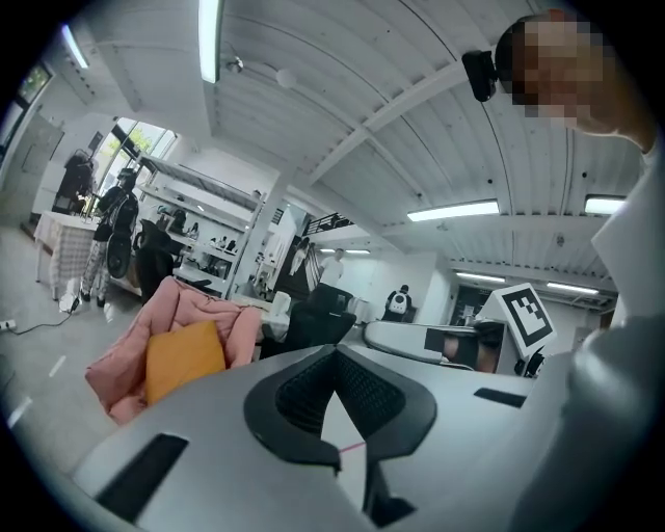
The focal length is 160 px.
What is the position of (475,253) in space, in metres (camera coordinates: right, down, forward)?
(3.160, -0.266, 2.736)

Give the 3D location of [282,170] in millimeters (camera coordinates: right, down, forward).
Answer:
(-840, -1601, 2363)

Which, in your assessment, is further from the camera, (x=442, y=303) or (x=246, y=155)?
(x=442, y=303)

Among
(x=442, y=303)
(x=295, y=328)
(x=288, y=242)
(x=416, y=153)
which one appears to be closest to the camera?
(x=295, y=328)

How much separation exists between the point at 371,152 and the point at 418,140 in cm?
60.2

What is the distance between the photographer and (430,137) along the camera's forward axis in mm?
1186

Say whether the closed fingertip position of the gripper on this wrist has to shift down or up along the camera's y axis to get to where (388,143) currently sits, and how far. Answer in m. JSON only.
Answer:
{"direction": "up", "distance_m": 1.452}

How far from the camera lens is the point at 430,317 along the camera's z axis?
3.306m

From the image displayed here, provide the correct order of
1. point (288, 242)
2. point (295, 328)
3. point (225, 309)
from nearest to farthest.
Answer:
point (225, 309) → point (295, 328) → point (288, 242)

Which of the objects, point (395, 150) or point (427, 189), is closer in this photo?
point (395, 150)

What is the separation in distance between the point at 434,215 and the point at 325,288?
176.6cm

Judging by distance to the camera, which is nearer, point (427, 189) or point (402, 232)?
point (427, 189)

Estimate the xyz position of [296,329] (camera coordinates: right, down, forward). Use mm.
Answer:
(-230, 427, 975)

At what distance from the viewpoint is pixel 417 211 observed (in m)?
1.901

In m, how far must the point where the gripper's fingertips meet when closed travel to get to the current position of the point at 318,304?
0.903

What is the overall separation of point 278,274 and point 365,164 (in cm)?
355.0

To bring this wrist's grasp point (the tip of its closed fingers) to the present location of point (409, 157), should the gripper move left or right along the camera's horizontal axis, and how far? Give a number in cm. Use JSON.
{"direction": "right", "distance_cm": 92.5}

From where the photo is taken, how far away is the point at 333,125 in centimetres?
147.7

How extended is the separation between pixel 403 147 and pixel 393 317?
9.308 ft

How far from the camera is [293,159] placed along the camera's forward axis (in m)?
2.289

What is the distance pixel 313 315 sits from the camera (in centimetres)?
97.5

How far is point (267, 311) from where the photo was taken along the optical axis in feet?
5.092

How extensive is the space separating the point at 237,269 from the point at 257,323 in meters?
1.658

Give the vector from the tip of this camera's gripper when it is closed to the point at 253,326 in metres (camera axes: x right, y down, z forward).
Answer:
(-0.450, 0.295, 0.686)

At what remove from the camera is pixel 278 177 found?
7.728 ft

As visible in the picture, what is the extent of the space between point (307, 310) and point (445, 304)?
425.5 cm

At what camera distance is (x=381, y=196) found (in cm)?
254.0
